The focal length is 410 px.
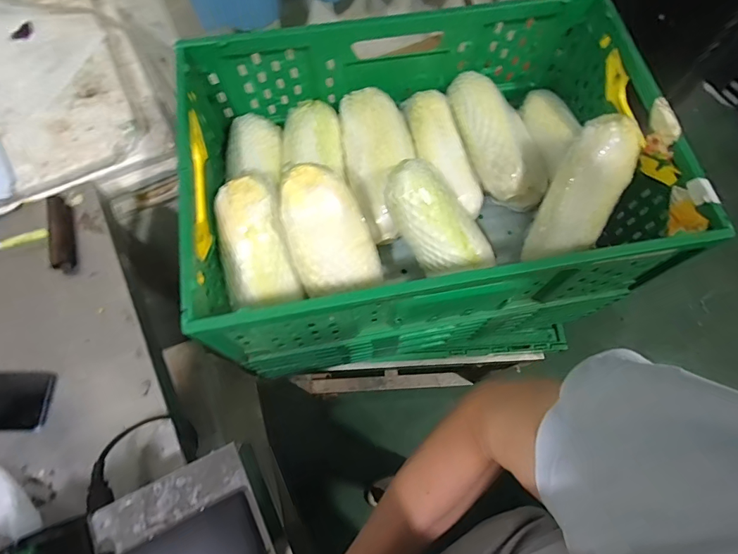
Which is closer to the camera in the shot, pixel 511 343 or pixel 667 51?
pixel 511 343

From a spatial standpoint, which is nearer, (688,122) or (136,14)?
(136,14)

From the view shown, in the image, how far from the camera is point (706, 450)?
0.162 m

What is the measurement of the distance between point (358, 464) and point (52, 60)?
1175 mm

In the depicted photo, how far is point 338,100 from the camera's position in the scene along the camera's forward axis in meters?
0.667

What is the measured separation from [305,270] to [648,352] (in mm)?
1309

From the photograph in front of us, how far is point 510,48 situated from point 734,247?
125.1cm

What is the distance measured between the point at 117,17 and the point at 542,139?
2.735 feet

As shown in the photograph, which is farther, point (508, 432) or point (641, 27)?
point (641, 27)

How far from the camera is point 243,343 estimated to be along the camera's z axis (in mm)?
529

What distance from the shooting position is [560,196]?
1.726 ft

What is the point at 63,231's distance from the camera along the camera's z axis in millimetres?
620

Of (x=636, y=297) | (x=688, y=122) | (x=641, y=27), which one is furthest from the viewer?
(x=688, y=122)

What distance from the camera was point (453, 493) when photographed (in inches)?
12.64

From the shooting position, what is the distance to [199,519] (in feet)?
1.371

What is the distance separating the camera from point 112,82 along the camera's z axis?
72.0 cm

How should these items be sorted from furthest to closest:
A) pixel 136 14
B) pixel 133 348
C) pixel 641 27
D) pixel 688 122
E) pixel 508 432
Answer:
pixel 688 122
pixel 641 27
pixel 136 14
pixel 133 348
pixel 508 432

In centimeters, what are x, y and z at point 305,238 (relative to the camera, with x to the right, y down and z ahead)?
(-7.5, -4.6, 50.0)

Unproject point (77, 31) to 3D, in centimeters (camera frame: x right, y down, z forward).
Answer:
(-51.7, -43.7, 75.3)

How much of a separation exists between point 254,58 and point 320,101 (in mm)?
109

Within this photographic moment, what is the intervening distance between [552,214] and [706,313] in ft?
3.847

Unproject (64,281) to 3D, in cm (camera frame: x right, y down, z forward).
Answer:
(-44.0, 0.7, 61.1)

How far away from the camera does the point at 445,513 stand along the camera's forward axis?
0.322m
